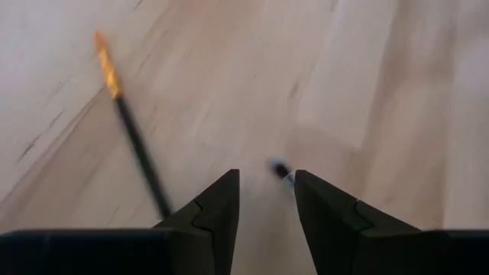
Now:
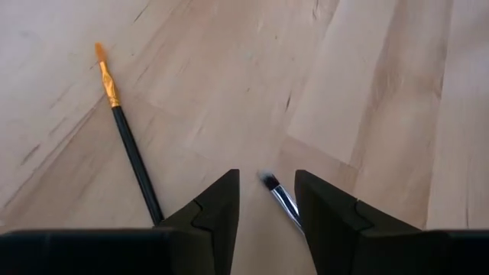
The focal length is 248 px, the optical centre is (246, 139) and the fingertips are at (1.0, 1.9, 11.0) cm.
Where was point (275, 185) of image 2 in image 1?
[286, 173]
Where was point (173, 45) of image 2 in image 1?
[176, 32]
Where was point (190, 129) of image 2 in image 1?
[195, 118]
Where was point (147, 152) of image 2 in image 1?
[150, 142]
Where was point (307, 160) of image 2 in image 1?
[317, 148]
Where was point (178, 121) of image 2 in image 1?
[182, 110]
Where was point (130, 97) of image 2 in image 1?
[132, 86]
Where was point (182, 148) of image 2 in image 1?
[186, 137]
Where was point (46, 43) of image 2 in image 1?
[45, 32]
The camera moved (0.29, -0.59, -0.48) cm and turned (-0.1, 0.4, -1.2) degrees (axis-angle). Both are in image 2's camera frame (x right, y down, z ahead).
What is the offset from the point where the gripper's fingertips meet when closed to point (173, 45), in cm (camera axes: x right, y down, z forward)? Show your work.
In image 1: (176, 32)
Lens distortion: small
Corrected for the turn = (176, 32) rotated by (0.1, -0.4, 1.2) degrees = (176, 30)
Disparity in y = 30 - 45 = -15 px
Pixels from centre = 30 - 139 = -109 px
Depth = (focal length * move down - pixels from centre * move ahead) / disparity = (248 * (-0.59) - (-109) * (-0.48)) / (-15) = (-146.32 - 52.32) / (-15) = -198.64 / (-15) = 13.2 cm
Right of the camera = (x - centre x) * depth / focal length = (173 - 246) * 13.2 / 248 = -3.9 cm
Down from the camera = (y - centre y) * depth / focal length = (45 - 139) * 13.2 / 248 = -5.0 cm
From the fingertips = (right, down, depth) - fingertips = (-3.9, -5.0, 13.2) - (1.0, 1.9, 11.0) = (-4.9, -6.9, 2.2) cm
Between the fingers? no
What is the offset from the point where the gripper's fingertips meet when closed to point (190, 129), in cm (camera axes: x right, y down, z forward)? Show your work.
In image 1: (195, 118)
Lens distortion: small
Corrected for the turn = (195, 118) rotated by (0.1, -0.4, 1.2) degrees = (194, 116)
Disparity in y = 116 - 129 = -13 px
Pixels from centre = 116 - 139 = -23 px
Depth = (focal length * move down - pixels from centre * move ahead) / disparity = (248 * (-0.59) - (-23) * (-0.48)) / (-13) = (-146.32 - 11.04) / (-13) = -157.36 / (-13) = 12.1 cm
Right of the camera = (x - centre x) * depth / focal length = (190 - 246) * 12.1 / 248 = -2.7 cm
Down from the camera = (y - centre y) * depth / focal length = (129 - 139) * 12.1 / 248 = -0.5 cm
From the fingertips = (right, down, depth) - fingertips = (-2.7, -0.5, 12.1) - (1.0, 1.9, 11.0) = (-3.7, -2.4, 1.1) cm
Between the fingers? no
